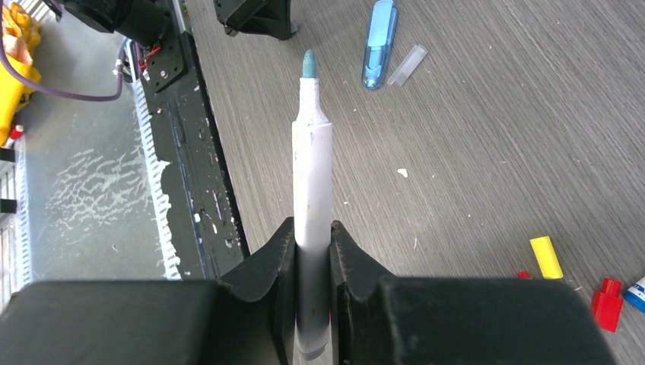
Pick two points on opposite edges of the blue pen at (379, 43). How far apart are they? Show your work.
True span ≈ 2.6 cm
Opposite edges: (366, 41), (391, 46)
Span in pixels = √((391 - 366)² + (46 - 41)²) = 25 px
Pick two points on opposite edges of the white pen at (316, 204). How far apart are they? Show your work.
True span ≈ 1.2 cm
Opposite edges: (293, 205), (331, 204)
Span in pixels = √((331 - 293)² + (205 - 204)²) = 38 px
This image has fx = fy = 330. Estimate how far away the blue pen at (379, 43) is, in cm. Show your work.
Distance from the camera = focal length · true span / span in pixels = 330 · 2.6 / 25 = 34.3 cm
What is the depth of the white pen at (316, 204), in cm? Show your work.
Distance from the camera = focal length · true span / span in pixels = 330 · 1.2 / 38 = 10.4 cm
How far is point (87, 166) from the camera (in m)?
0.546
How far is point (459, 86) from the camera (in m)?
0.291
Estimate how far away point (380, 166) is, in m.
0.315
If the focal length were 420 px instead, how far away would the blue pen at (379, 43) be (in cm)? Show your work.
Distance from the camera = focal length · true span / span in pixels = 420 · 2.6 / 25 = 43.7 cm
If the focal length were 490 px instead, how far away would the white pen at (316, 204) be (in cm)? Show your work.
Distance from the camera = focal length · true span / span in pixels = 490 · 1.2 / 38 = 15.5 cm
